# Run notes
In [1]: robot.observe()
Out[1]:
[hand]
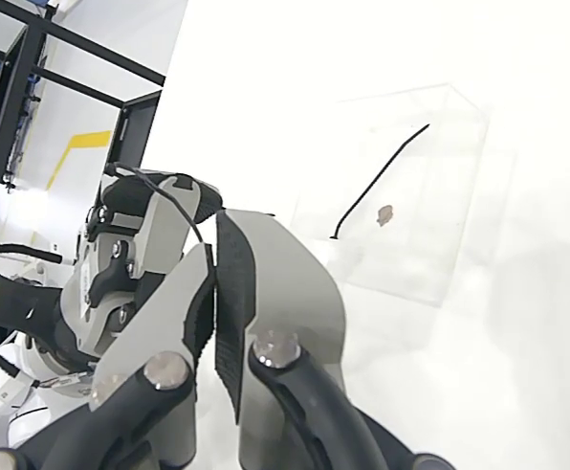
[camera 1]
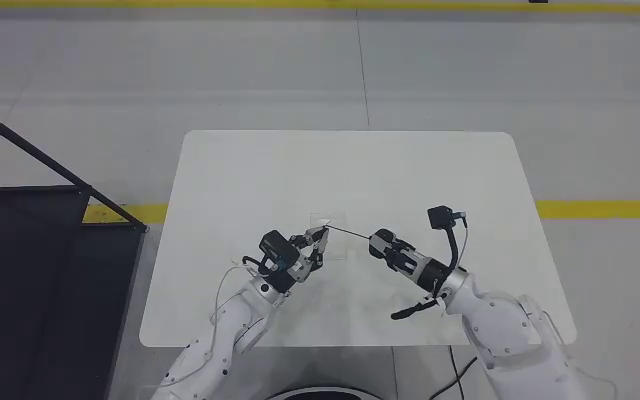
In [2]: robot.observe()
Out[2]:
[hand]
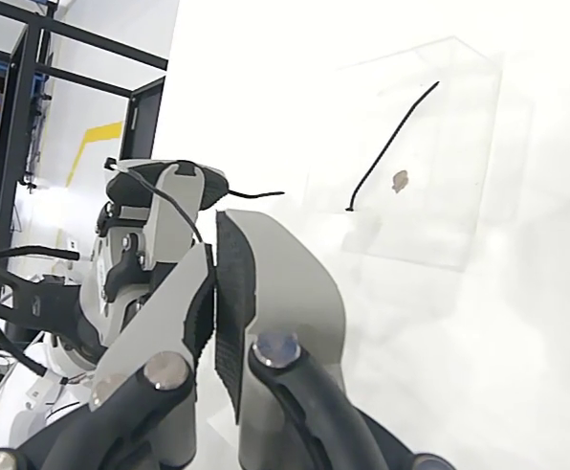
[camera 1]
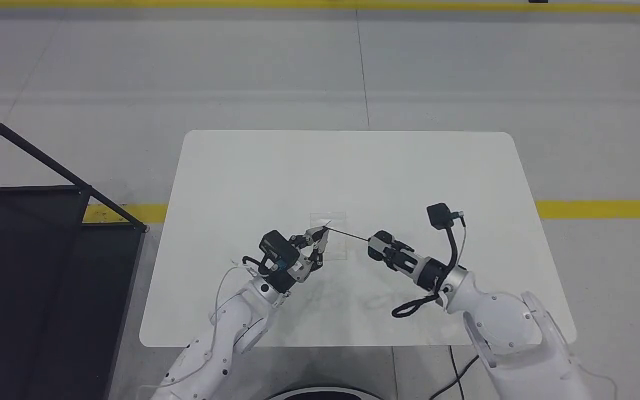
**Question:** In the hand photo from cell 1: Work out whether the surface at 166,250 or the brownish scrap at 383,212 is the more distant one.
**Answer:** The brownish scrap at 383,212.

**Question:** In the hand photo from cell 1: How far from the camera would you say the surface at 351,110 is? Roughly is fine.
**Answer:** 362mm.

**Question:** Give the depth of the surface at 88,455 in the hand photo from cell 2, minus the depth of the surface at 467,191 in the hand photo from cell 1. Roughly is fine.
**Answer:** -211mm.

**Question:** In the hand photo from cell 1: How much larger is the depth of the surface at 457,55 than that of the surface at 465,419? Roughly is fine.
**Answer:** 57mm.

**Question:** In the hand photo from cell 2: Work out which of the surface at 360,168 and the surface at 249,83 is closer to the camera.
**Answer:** The surface at 360,168.

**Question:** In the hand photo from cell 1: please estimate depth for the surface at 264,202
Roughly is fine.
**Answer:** 412mm.

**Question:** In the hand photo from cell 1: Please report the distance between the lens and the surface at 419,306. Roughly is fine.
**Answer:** 283mm.

